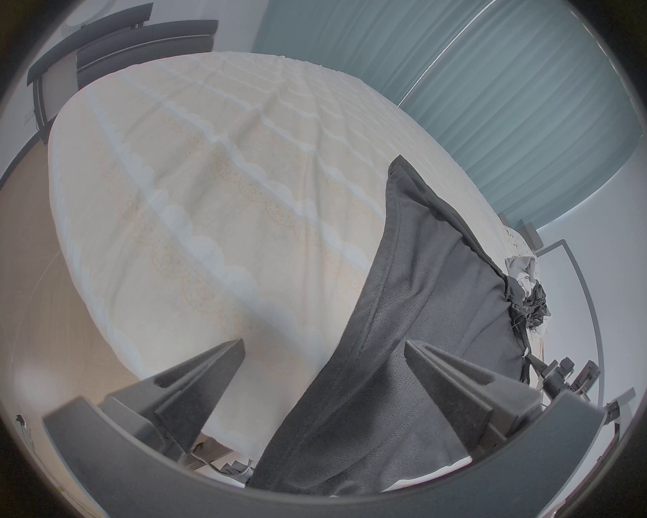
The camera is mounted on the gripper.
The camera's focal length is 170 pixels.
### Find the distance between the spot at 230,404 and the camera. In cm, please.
6.8 cm.

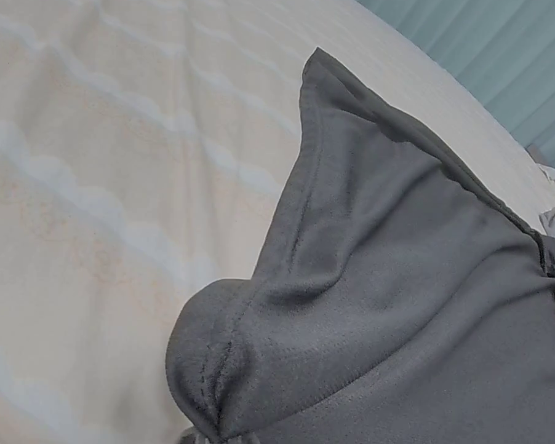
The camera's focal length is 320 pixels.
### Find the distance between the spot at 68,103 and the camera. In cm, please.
14.5 cm.

